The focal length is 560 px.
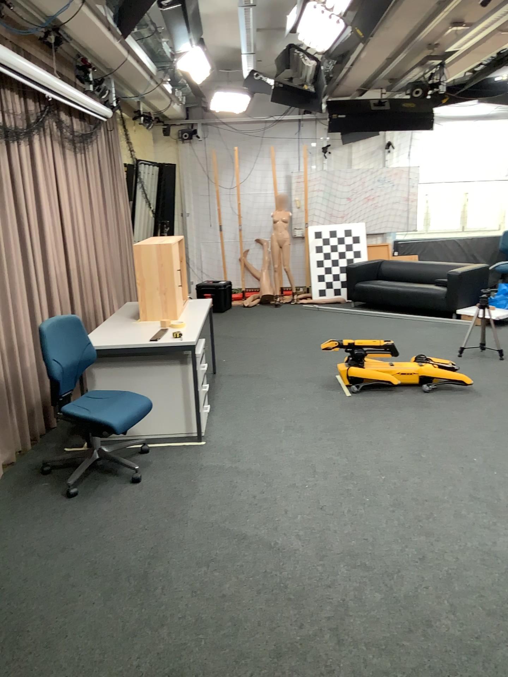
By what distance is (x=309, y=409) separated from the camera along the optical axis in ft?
14.5

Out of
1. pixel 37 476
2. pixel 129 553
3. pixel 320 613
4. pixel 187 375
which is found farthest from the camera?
pixel 187 375

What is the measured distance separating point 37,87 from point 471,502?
11.9 ft

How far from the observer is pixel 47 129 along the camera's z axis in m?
4.25

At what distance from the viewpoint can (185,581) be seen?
8.05 feet

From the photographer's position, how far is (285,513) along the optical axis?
2969 mm

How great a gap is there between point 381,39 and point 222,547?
380 centimetres

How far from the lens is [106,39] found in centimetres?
417

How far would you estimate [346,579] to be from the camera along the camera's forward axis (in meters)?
2.43

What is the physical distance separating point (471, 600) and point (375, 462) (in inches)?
48.9

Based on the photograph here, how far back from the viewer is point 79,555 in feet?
8.72

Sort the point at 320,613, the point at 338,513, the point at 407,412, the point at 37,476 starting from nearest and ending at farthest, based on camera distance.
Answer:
the point at 320,613
the point at 338,513
the point at 37,476
the point at 407,412

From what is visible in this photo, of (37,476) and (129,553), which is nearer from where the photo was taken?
(129,553)

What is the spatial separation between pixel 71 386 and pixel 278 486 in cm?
141

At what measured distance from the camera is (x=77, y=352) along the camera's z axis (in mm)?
3475

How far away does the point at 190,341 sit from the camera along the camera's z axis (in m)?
3.85

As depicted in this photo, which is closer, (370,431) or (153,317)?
(370,431)

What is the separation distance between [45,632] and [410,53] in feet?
16.0

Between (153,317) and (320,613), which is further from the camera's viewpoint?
(153,317)

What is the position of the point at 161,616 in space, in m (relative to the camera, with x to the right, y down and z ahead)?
(-0.37, 1.14, 2.25)

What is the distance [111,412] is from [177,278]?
4.84ft

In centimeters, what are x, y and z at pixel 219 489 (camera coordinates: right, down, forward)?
(-19, 91, 324)

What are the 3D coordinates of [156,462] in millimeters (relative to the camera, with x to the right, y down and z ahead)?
(-619, 842, 3594)
